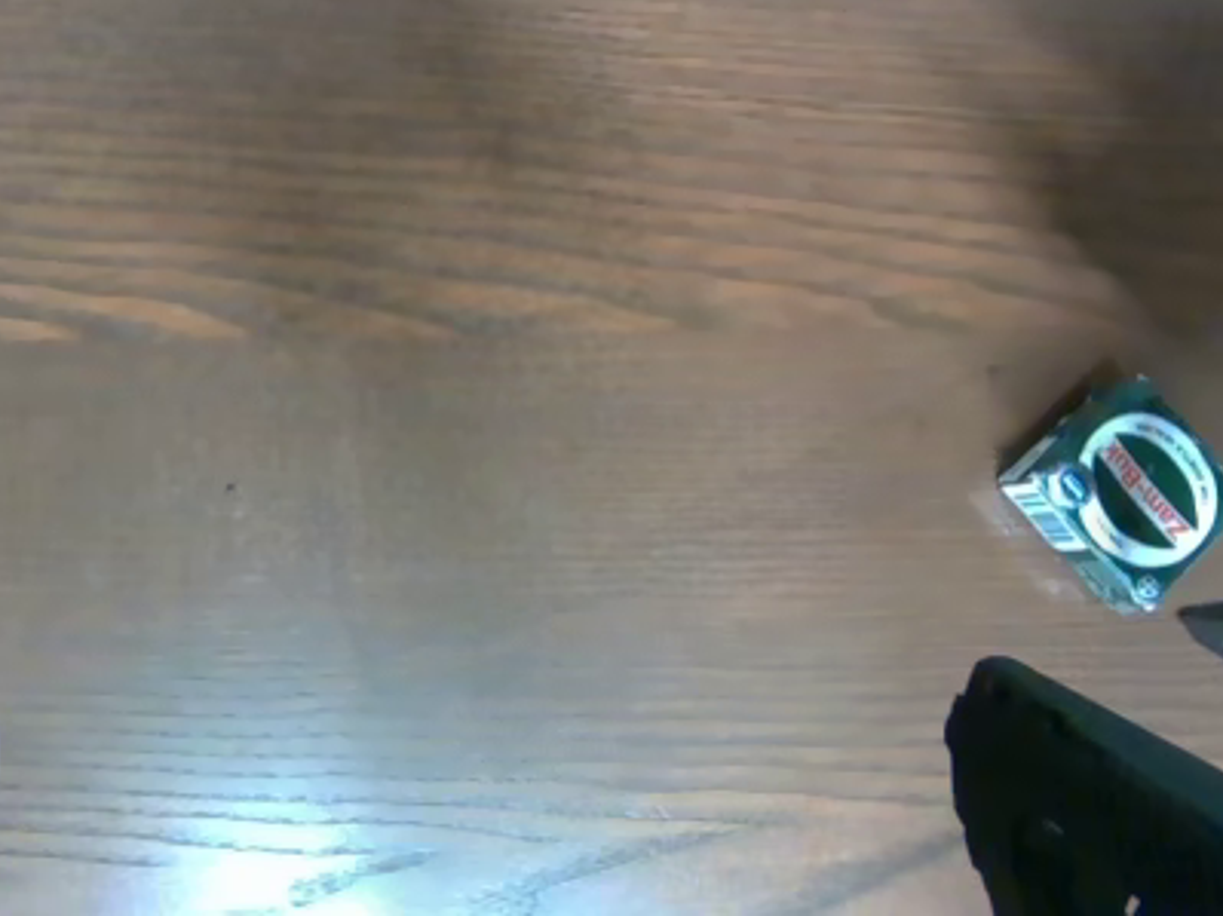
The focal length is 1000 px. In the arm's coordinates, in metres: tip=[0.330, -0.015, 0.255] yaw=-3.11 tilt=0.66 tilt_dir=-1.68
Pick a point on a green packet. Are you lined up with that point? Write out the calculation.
Green packet: at (1117, 485)
Where the gripper would land if it went straight down: (376, 604)
Gap right in the image ≈ 0.269 m
Gap up in the image ≈ 0.046 m
Image right, in the arm's axes = (cos(yaw), sin(yaw)) = (cos(-3.11), sin(-3.11)) = (-1.000, -0.032)
Image up, in the arm's axes = (-sin(yaw), cos(yaw)) = (0.032, -1.000)
Move = gap right × image right + gap up × image up = 0.269 × (-1.000, -0.032) + 0.046 × (0.032, -1.000) = (-0.268, -0.055) m
Goal = tip + move = (0.330, -0.015) + (-0.268, -0.055) = (0.062, -0.070) m
Length of the move = √((-0.268)² + (-0.055)²) = 0.274 m
Lined up (within 0.02 m)? 0.274 ≥ 0.02, so no
